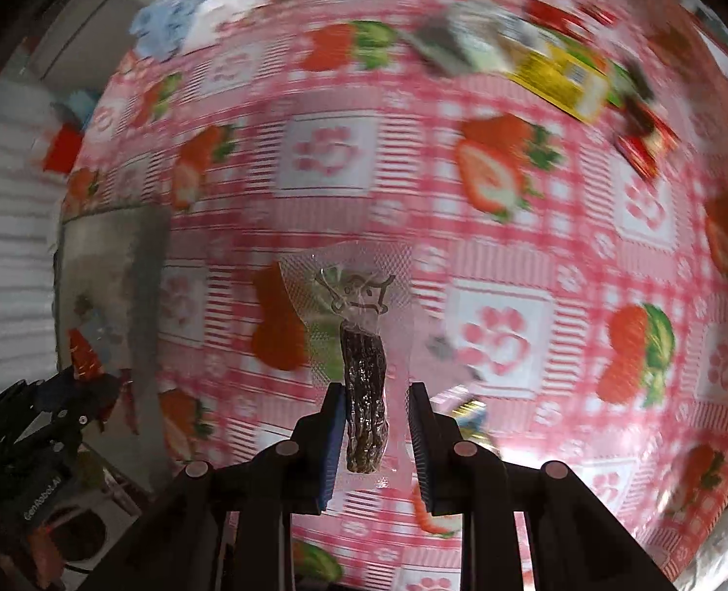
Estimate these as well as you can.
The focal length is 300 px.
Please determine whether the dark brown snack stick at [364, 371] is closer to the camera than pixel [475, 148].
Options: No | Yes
Yes

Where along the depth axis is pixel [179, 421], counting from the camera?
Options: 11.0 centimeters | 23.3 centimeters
23.3 centimeters

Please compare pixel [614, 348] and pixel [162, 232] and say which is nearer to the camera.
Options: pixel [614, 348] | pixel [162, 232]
pixel [614, 348]

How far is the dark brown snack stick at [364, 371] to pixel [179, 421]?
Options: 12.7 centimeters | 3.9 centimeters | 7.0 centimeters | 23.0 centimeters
23.0 centimeters

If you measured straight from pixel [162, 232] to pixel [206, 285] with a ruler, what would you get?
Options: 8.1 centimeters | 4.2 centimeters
8.1 centimeters

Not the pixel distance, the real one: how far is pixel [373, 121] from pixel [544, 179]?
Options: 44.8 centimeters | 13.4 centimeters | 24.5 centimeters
13.4 centimeters

